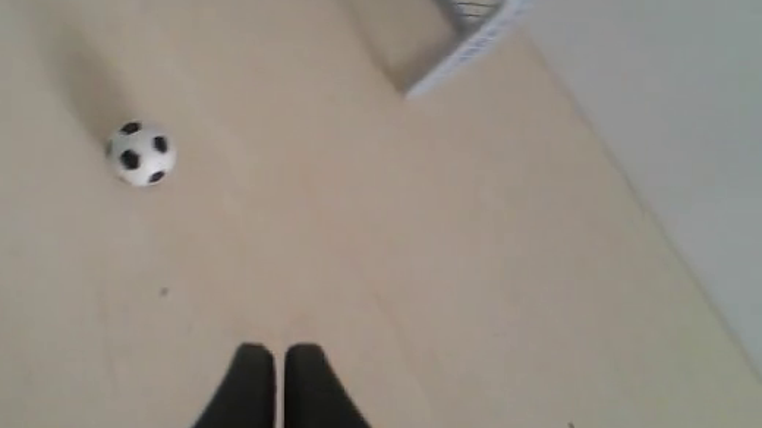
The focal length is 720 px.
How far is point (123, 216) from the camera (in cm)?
39.0
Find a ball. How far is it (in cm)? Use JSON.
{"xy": [141, 151], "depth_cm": 37.0}
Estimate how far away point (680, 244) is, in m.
0.539
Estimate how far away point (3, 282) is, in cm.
35.7
